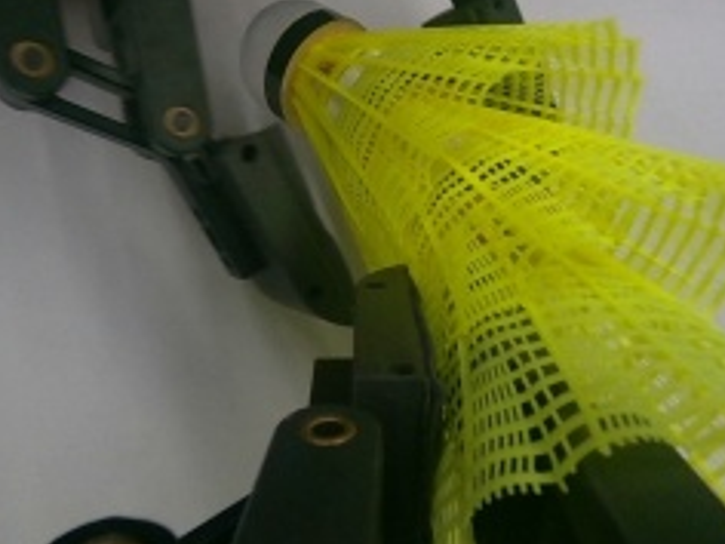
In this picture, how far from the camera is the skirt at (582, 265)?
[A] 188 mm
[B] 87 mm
[B]
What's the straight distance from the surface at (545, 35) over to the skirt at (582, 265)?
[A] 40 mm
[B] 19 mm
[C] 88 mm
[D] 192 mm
[A]
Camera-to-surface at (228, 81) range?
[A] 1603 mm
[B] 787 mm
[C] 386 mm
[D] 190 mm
[D]
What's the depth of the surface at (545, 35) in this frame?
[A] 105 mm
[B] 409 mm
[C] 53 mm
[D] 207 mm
[A]
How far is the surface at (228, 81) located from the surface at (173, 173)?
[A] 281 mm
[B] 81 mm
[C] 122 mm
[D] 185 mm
[B]
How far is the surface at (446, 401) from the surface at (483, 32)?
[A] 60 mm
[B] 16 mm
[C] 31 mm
[A]
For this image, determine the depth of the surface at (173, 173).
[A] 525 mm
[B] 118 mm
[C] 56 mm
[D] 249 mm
[B]
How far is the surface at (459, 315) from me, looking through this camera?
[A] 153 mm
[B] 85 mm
[B]
